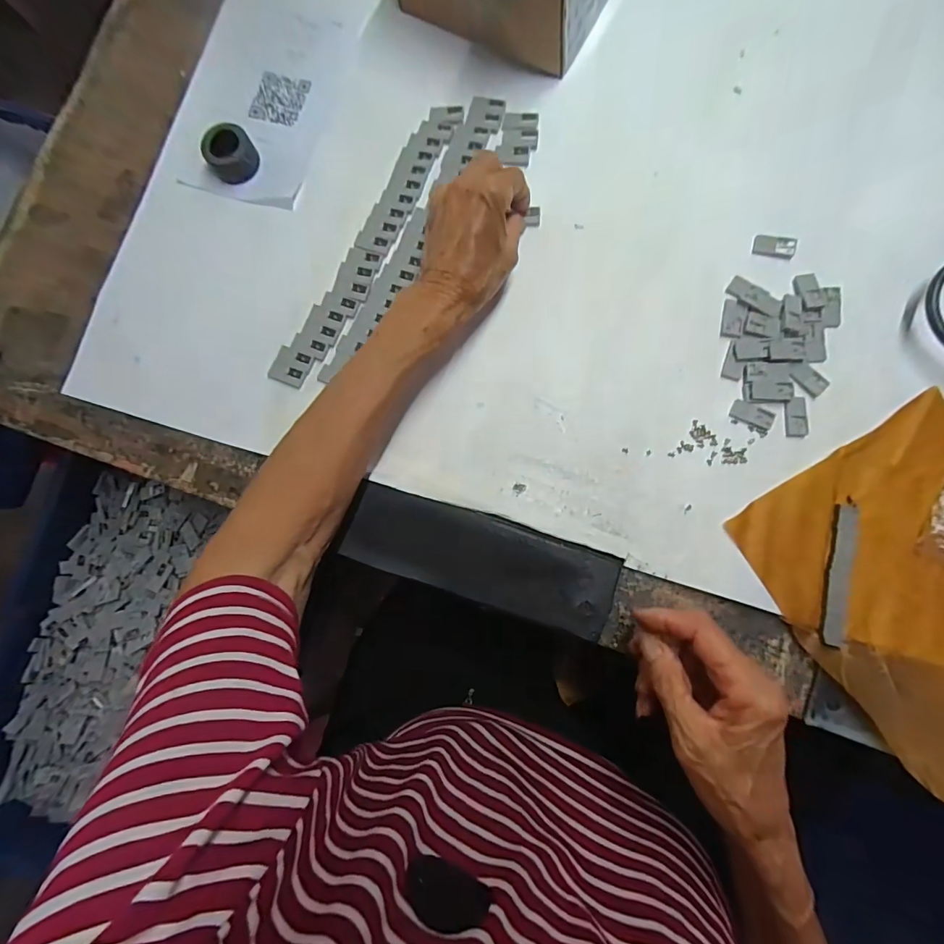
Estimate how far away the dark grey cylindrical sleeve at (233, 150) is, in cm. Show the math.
Edge pixels: (213, 126), (247, 182)
Actual size ~ 5.2 cm
Size in the image = sqrt((247 - 213)**2 + (182 - 126)**2) = 66 px
Focal length ~ 450 px
Distance = focal length * actual size / size in the image = 450 * 5.2 / 66 = 35.5 cm
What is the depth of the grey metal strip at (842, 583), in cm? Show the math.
Edge pixels: (849, 501), (831, 647)
Actual size ~ 9.8 cm
Size in the image = sqrt((849 - 831)**2 + (647 - 501)**2) = 147 px
Distance = focal length * actual size / size in the image = 450 * 9.8 / 147 = 30.0 cm
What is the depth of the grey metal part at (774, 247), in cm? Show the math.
Edge pixels: (752, 243), (796, 250)
Actual size ~ 3.2 cm
Size in the image = sqrt((796 - 752)**2 + (250 - 243)**2) = 45 px
Distance = focal length * actual size / size in the image = 450 * 3.2 / 45 = 32.0 cm
